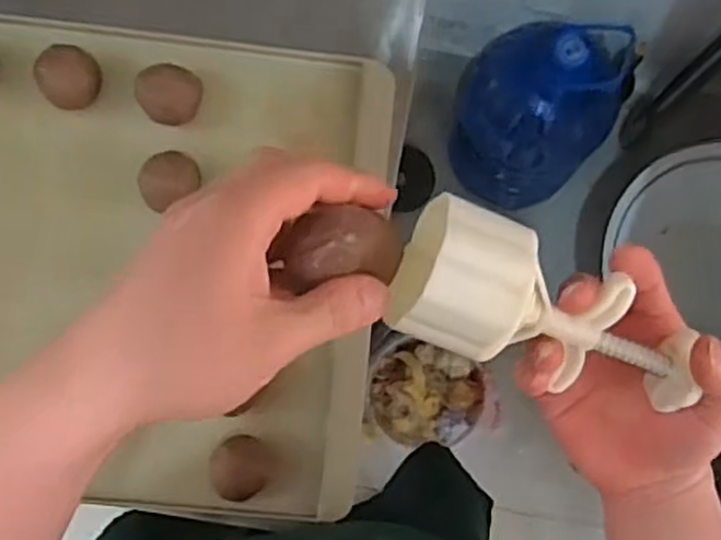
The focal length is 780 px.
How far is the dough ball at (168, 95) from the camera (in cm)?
64.4
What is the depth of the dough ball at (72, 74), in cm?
63.6
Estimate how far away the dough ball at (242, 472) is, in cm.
61.8
